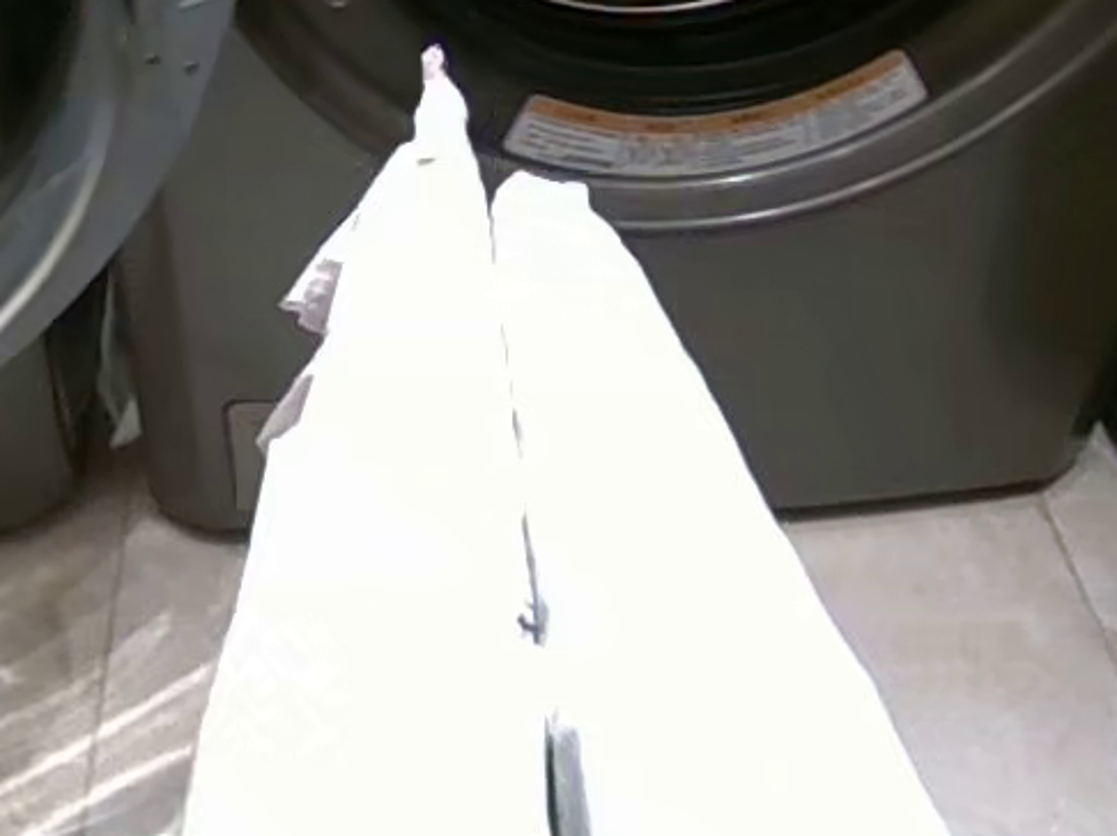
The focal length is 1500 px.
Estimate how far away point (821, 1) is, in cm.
89.8
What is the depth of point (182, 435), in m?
1.017
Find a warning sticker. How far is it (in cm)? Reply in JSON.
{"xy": [658, 145], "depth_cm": 88.4}
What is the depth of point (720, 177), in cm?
88.9
